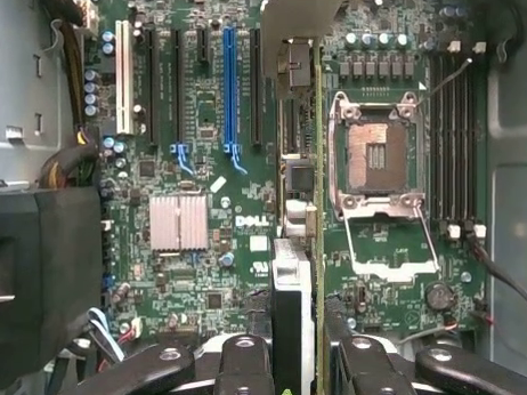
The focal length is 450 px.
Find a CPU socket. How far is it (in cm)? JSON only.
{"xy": [376, 158], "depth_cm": 35.9}
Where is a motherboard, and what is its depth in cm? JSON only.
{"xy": [207, 175], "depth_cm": 35.7}
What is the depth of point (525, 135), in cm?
31.7
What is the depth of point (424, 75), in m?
0.361
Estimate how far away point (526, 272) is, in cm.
31.5
